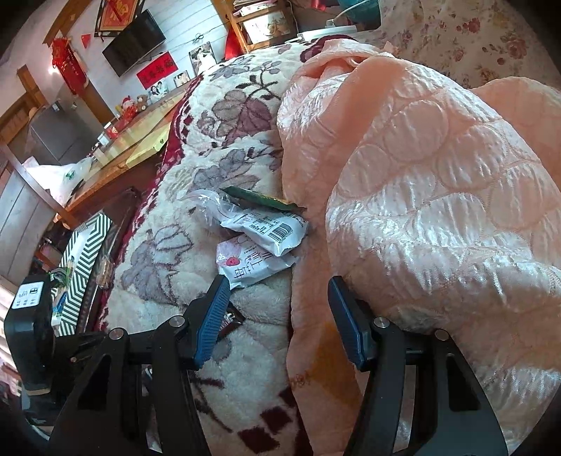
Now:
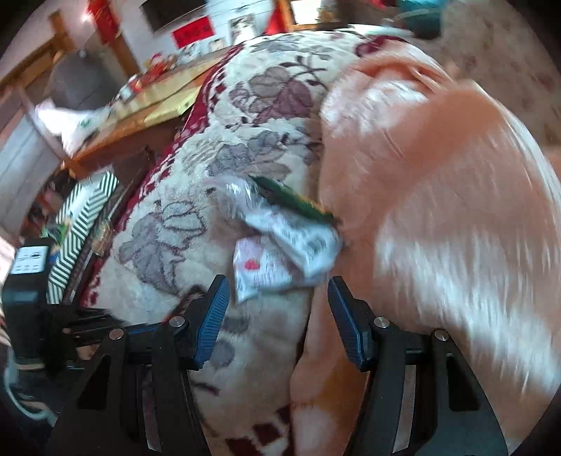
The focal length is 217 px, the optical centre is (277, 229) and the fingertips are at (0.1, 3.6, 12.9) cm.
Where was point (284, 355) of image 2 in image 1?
[276, 338]
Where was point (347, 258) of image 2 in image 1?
[317, 240]
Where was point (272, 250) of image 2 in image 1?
[249, 247]
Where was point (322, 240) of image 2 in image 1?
[287, 227]
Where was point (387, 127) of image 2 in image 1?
[319, 116]
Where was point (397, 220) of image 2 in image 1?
[340, 190]
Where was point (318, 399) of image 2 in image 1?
[313, 373]
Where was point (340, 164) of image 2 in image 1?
[294, 160]
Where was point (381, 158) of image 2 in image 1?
[323, 144]
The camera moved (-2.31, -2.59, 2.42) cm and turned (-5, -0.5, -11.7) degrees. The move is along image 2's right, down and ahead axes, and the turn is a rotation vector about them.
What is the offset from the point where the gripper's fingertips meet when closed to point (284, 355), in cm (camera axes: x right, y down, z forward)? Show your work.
In image 1: (276, 338)
Lens distortion: too large to triangulate
Estimated depth ≈ 16.0 cm
Right of the camera ≈ 0.5 cm
Down from the camera ≈ 10.6 cm
From the fingertips = (right, down, depth) − fingertips = (0.5, 10.6, 16.0) − (0.1, 3.6, 12.9) = (0.4, 7.0, 3.1) cm
Between the fingers? no
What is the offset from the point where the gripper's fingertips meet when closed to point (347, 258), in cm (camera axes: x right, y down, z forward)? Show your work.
In image 1: (317, 240)
Lens distortion: too large to triangulate
Estimated depth ≈ 18.2 cm
Right of the camera ≈ 6.1 cm
Down from the camera ≈ 2.5 cm
From the fingertips = (right, down, depth) − fingertips = (6.1, 2.5, 18.2) − (0.1, 3.6, 12.9) = (6.0, -1.1, 5.3) cm
Between the fingers? no
